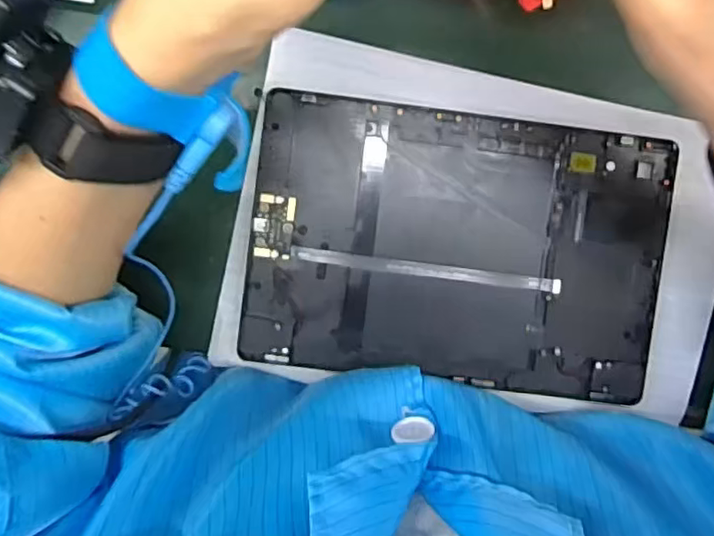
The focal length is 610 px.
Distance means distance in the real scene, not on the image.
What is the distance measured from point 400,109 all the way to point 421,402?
16.0 centimetres

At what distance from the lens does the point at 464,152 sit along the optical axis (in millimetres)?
345

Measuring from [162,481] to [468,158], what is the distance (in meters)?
0.225

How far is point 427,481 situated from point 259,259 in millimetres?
157

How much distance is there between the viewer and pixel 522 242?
0.350 meters

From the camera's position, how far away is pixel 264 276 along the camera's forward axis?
13.92 inches

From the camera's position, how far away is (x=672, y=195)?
0.342 m

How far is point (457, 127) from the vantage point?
0.343 meters

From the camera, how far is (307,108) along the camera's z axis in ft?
1.121

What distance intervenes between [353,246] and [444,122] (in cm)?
8.8

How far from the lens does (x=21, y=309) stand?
0.802 feet

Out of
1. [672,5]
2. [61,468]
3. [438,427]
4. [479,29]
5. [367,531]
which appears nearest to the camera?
[672,5]

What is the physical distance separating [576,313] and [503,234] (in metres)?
0.064

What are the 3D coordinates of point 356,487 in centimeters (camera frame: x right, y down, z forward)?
(0.0, 7.6, 22.2)

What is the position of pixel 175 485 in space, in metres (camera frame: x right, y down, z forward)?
(-0.070, 0.083, 0.246)

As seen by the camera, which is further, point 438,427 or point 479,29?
point 479,29

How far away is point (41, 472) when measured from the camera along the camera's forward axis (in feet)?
0.767

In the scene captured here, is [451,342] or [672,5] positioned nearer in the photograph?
[672,5]

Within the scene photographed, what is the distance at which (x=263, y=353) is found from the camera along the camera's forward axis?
35.8 cm

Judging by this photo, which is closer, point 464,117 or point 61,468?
point 61,468

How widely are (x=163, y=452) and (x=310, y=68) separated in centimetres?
20.9

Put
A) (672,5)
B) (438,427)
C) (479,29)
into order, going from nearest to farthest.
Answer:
(672,5) → (438,427) → (479,29)

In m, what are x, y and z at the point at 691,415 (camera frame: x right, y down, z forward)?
(0.199, 0.087, 0.365)
